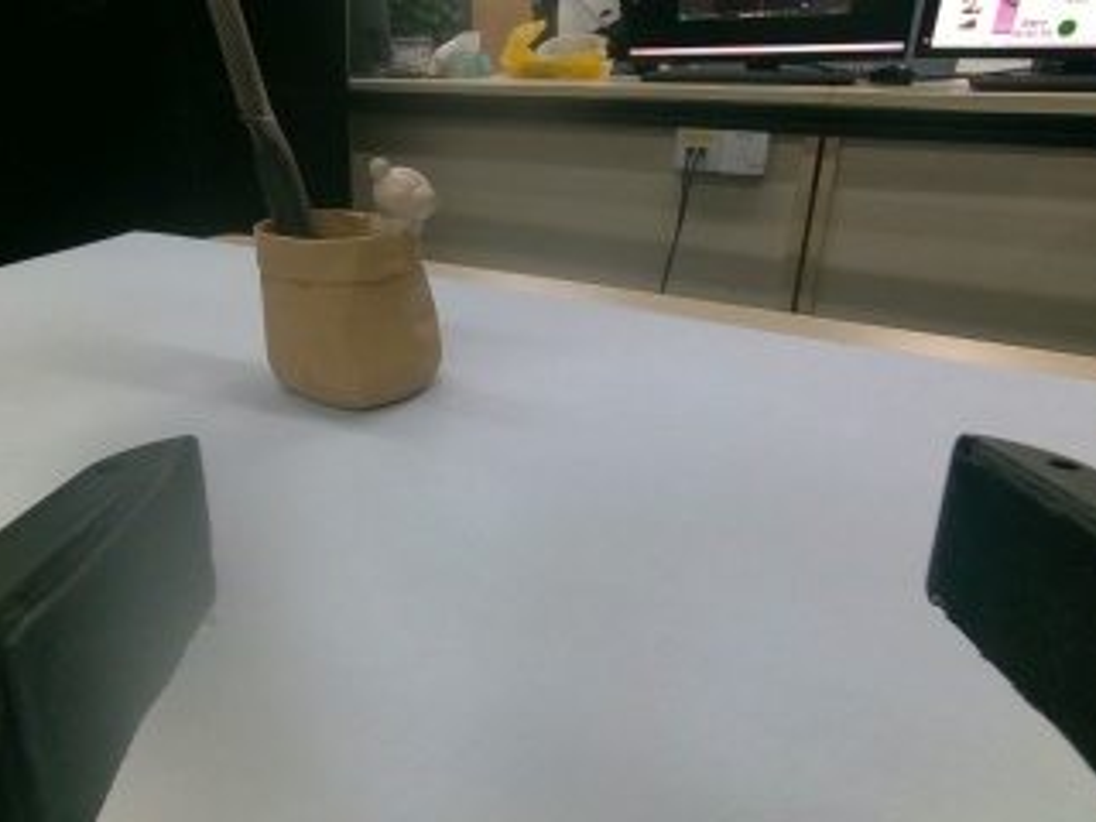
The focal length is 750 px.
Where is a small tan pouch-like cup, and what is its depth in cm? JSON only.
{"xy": [351, 316], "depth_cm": 32.1}
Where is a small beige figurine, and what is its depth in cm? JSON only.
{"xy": [405, 196], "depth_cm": 32.4}
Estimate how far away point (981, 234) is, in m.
1.298
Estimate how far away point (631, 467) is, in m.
0.293
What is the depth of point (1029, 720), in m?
0.182
